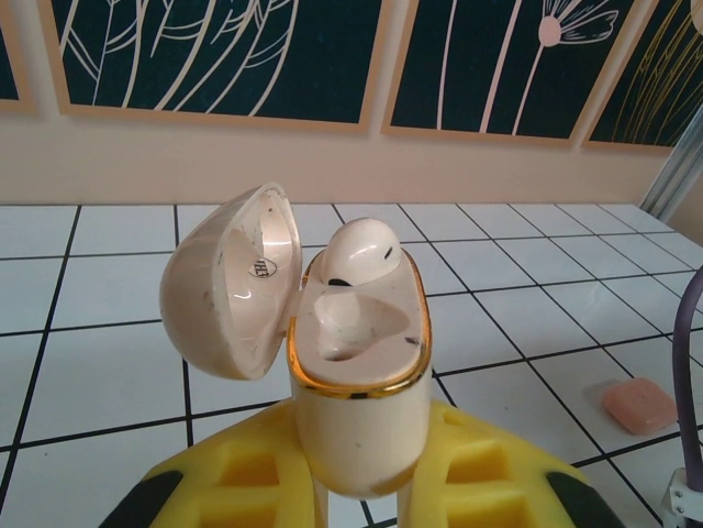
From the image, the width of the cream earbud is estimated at 15 mm.
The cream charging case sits 73 mm from the camera.
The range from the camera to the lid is 83 mm.
